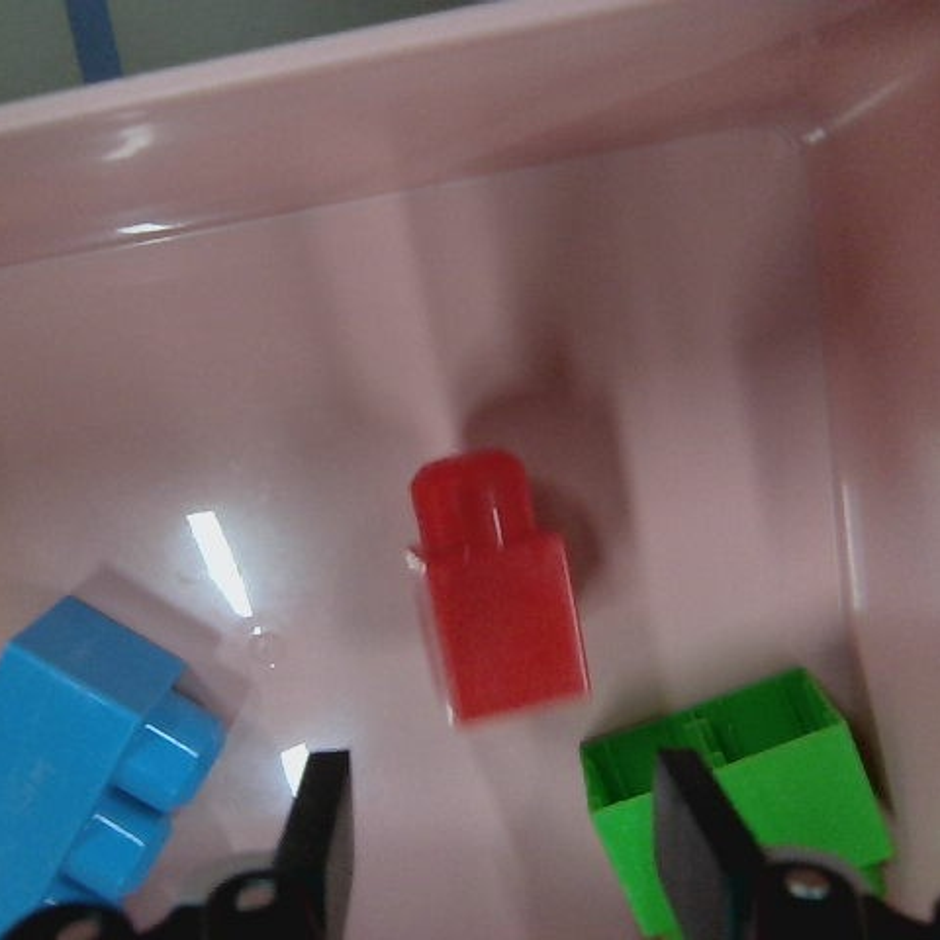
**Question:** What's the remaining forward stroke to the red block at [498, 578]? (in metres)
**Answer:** 0.037 m

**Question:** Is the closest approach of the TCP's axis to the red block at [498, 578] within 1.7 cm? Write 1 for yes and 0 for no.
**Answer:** 0

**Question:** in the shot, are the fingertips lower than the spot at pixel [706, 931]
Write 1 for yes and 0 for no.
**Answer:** 0

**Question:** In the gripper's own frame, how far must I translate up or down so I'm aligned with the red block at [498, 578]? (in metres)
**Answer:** up: 0.032 m

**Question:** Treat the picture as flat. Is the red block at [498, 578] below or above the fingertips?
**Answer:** above

